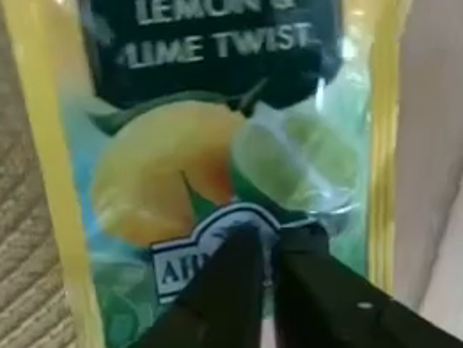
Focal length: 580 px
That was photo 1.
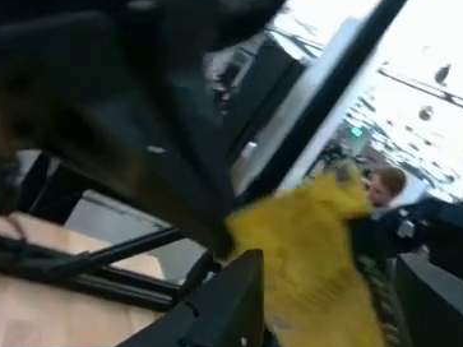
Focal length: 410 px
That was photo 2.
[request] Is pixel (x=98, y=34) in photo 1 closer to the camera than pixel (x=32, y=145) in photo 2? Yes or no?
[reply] Yes
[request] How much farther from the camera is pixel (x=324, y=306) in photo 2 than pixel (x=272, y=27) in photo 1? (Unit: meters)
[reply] 0.025 m
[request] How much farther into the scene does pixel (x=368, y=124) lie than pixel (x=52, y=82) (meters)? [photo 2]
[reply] 4.648 m
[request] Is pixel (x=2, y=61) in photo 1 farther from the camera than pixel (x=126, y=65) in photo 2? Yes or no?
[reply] No
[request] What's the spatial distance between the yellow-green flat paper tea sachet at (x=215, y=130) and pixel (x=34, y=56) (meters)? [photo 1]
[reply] 0.032 m
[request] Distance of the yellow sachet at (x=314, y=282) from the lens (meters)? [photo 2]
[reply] 0.120 m
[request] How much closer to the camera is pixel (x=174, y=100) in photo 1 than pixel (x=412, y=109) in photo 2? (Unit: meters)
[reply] 4.322 m
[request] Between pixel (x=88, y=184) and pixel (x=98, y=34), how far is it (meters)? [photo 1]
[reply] 0.025 m
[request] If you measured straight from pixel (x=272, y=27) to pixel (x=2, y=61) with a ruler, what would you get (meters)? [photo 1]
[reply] 0.048 m
